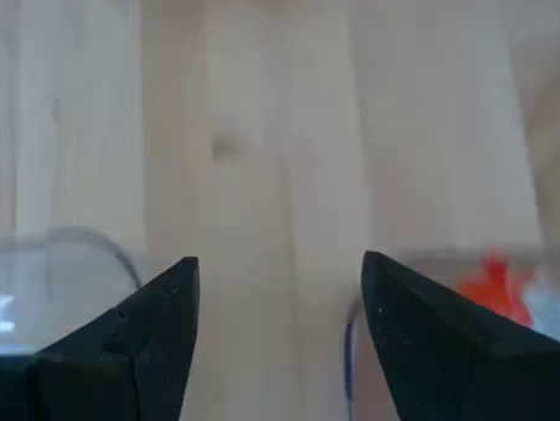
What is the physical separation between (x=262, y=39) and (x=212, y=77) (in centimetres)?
4.1

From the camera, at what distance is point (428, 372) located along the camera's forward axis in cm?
8.0

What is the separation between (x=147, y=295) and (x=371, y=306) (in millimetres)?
56

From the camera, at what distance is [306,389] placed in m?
0.227

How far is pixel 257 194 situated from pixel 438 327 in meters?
0.177

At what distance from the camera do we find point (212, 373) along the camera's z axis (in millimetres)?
229

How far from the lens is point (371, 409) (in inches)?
8.83

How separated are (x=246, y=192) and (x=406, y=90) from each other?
0.116m

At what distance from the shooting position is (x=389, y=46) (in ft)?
0.842

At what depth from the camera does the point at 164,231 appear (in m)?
0.243

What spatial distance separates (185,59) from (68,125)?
0.091 m

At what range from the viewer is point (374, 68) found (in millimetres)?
255

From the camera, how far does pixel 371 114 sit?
0.250m

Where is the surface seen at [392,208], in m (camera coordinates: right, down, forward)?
(0.065, -0.001, 0.241)

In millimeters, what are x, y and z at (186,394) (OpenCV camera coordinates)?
(-55, 108, 228)

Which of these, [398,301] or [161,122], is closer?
[398,301]

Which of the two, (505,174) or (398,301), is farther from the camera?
(505,174)

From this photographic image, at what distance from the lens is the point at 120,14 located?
0.268 meters

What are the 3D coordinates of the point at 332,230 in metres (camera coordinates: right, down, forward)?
(0.030, 0.012, 0.240)

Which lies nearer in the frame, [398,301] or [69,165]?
[398,301]
